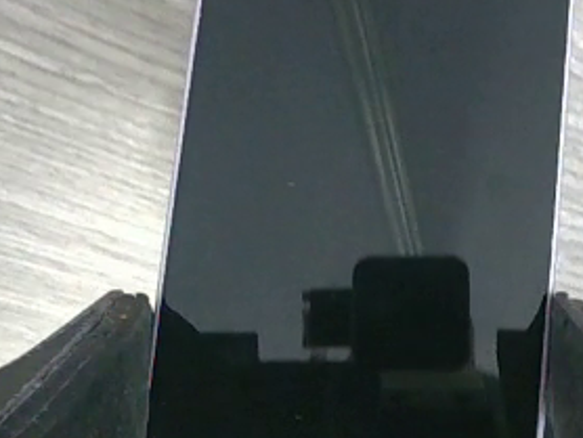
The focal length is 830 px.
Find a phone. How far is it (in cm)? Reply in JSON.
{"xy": [347, 392], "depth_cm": 13.8}
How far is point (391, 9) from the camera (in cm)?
13.9
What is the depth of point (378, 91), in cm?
13.9
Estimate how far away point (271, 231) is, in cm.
14.0
